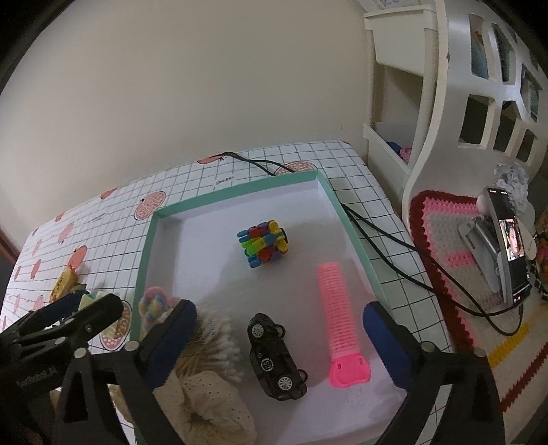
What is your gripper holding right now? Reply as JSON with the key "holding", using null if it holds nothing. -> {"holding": null}
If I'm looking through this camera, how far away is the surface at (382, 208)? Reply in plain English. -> Close to 25 cm.
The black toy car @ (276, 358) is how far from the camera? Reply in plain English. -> 13 cm.
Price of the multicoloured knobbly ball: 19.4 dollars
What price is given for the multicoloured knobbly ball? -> 19.4 dollars
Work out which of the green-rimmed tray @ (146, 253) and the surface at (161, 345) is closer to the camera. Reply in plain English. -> Looks like the surface at (161, 345).
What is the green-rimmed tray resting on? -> The tray is resting on a surface covered with a white, grid-patterned cloth.
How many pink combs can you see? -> There is one pink comb.
